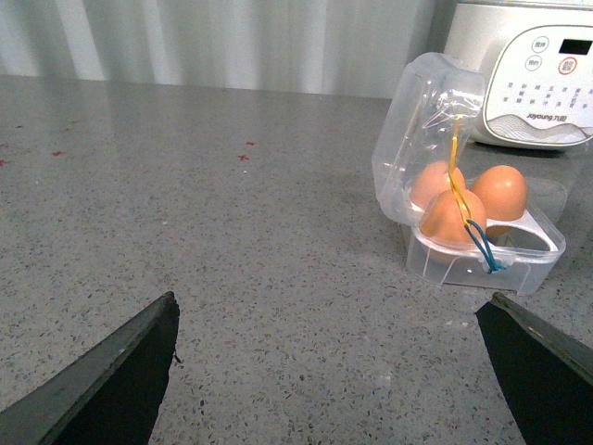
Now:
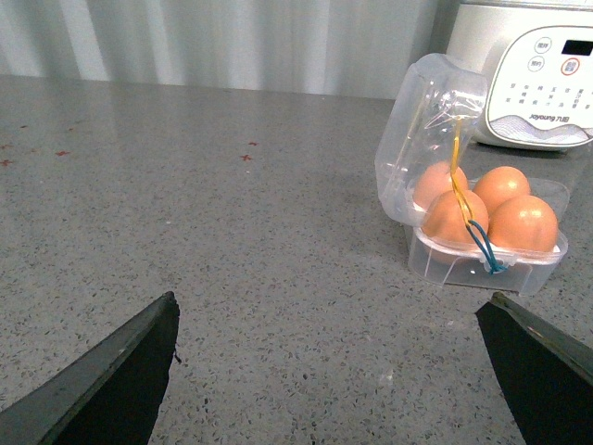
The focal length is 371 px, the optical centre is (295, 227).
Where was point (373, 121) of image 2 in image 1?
[371, 121]
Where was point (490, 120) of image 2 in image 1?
[488, 119]
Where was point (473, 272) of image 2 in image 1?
[471, 271]
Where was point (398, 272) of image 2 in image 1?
[396, 272]
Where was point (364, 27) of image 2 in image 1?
[362, 26]
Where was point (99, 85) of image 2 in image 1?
[96, 85]
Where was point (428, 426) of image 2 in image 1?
[425, 428]
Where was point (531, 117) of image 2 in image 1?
[528, 116]
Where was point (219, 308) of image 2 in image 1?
[215, 309]
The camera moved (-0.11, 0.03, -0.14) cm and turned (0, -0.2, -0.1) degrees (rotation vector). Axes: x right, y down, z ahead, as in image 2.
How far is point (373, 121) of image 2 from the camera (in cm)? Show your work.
Match in image 1: (371, 121)
Lens distortion: small
Corrected for the turn = (371, 121) rotated by (0, 0.2, 0.1) degrees = (373, 121)
Shift in x = 373 - 373 = 0 px, too small to triangulate
Depth ~ 59.7 cm
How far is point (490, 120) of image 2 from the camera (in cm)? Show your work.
Match in image 1: (488, 119)
Lens distortion: small
Corrected for the turn = (488, 119) rotated by (0, 0.2, 0.1) degrees = (490, 119)
Shift in y = 119 - 120 = -1 px, too small to triangulate
Depth ~ 46.4 cm
